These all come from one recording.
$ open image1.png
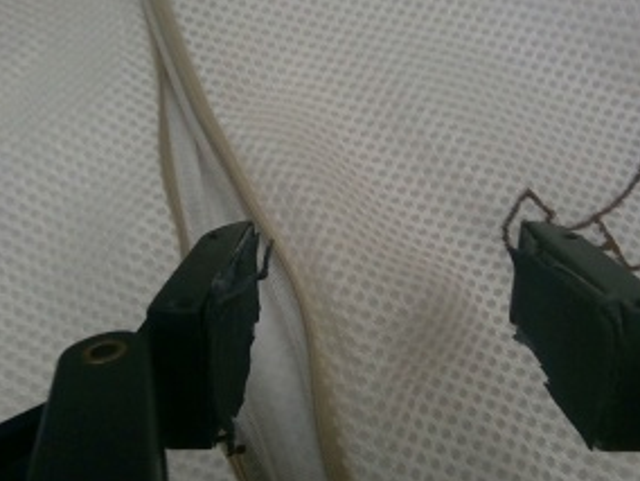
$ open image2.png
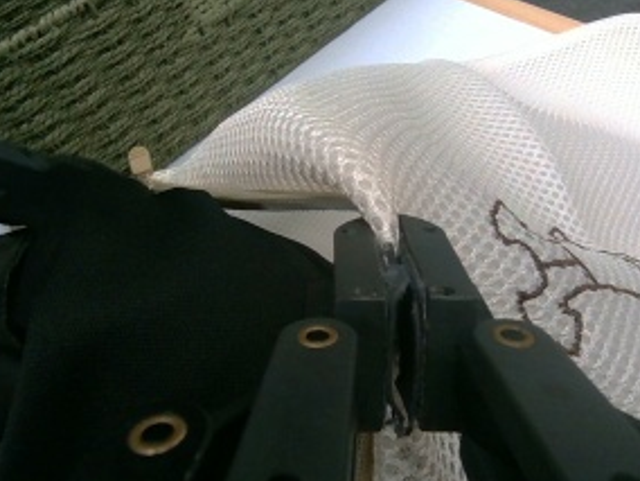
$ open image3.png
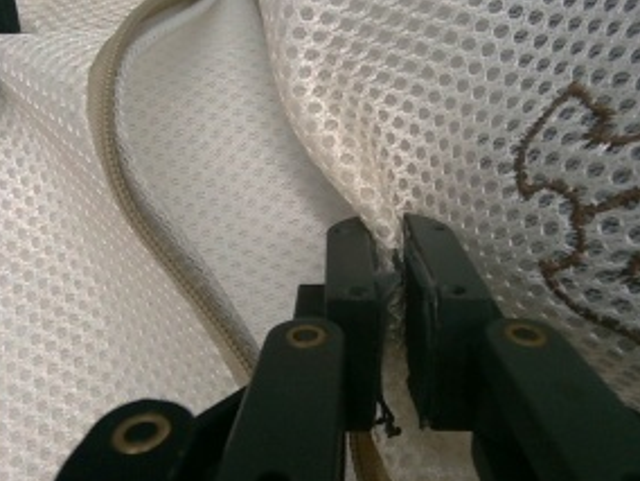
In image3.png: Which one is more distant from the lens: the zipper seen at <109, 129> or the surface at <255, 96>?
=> surface at <255, 96>
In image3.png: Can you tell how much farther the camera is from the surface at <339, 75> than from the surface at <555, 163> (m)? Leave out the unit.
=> 0.025
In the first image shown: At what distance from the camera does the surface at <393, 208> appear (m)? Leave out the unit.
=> 0.145
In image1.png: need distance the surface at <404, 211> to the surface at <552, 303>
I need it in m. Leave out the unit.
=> 0.066
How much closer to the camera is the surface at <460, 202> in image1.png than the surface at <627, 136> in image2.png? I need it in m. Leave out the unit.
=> 0.130
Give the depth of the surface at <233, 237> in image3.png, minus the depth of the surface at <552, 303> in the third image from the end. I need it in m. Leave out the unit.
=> 0.046
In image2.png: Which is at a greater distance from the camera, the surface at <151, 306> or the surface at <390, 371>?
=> surface at <151, 306>
